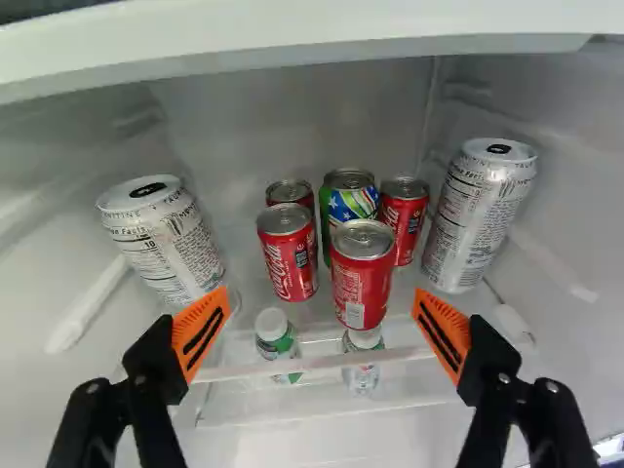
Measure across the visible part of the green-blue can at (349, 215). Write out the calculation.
Actual span: about 6.1 cm
Edge pixels: (321, 218), (377, 214)
Apparent span = sqrt((377 - 321)^2 + (218 - 214)^2) = 56 px
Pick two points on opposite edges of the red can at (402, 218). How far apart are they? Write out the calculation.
Actual span: about 11.3 cm
Edge pixels: (400, 266), (405, 177)
Apparent span = sqrt((405 - 400)^2 + (266 - 177)^2) = 89 px
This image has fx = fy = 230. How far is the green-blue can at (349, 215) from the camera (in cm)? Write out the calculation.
Depth = focal length * actual span / apparent span = 230 * 6.1 / 56 = 25.1 cm
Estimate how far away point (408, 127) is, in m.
0.36
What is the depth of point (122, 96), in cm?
23.9
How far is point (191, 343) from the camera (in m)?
0.13
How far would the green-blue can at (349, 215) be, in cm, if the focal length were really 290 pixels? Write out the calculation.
Depth = focal length * actual span / apparent span = 290 * 6.1 / 56 = 31.6 cm
